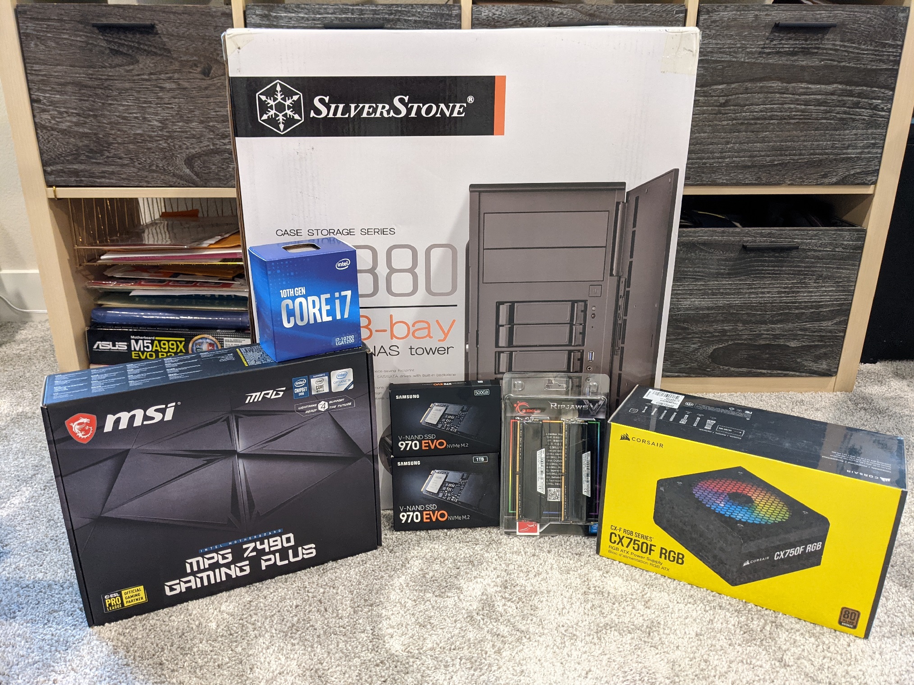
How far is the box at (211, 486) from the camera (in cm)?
82.4
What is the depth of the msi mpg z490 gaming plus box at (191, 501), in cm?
82.4
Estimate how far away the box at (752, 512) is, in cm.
84.6
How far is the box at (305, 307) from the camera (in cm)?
81.2
